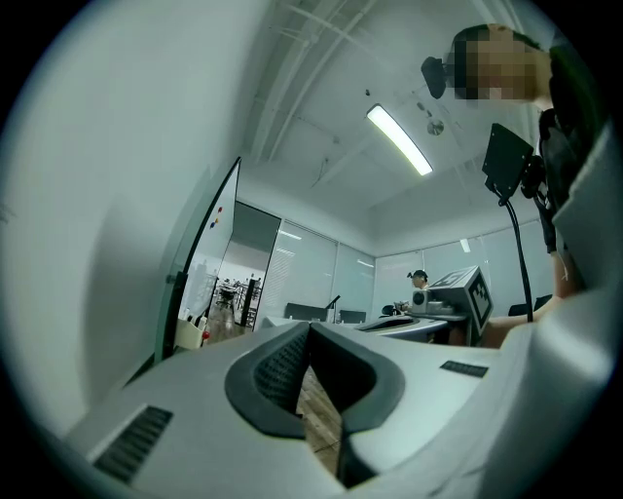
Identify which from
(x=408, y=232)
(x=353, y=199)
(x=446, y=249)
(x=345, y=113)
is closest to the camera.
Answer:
(x=345, y=113)

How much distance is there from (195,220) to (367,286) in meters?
3.387

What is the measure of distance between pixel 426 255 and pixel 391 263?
81.4 cm

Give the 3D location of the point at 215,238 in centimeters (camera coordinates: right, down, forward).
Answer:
(-51.9, -5.7, 71.6)

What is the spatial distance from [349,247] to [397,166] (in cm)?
191.0

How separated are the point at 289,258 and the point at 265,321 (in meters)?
1.072

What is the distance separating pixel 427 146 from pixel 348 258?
8.392 feet

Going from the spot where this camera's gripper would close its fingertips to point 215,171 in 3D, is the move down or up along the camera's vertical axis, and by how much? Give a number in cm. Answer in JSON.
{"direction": "up", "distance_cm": 106.0}

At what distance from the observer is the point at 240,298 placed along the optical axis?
3286 mm

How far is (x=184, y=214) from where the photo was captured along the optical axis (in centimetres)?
119.2

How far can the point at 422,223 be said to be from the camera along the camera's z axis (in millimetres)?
2720

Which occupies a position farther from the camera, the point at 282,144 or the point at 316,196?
the point at 316,196

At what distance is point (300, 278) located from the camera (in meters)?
2.479

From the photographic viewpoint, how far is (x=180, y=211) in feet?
3.569

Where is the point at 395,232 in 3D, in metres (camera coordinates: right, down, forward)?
(2.030, -0.393, 3.245)

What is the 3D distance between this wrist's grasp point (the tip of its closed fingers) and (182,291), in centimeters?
50.5

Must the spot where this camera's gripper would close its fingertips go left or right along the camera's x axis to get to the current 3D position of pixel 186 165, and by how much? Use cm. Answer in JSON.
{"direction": "left", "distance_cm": 103.1}

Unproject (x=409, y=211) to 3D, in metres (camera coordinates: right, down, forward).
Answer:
(2.302, -0.888, 3.029)

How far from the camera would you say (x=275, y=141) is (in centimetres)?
209.3

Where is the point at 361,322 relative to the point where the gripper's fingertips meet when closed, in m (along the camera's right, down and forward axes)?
(1.116, 1.589, 2.884)

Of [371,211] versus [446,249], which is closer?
[446,249]

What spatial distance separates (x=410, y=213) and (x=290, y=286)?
3.066 m

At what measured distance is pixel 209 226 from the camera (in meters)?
0.511

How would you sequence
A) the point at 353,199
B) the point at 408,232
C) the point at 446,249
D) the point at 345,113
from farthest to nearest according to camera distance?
the point at 353,199
the point at 408,232
the point at 446,249
the point at 345,113

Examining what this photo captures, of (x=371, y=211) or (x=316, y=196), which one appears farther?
(x=371, y=211)

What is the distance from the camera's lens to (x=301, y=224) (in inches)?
103.21

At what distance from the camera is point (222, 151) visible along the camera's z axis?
149.6 cm
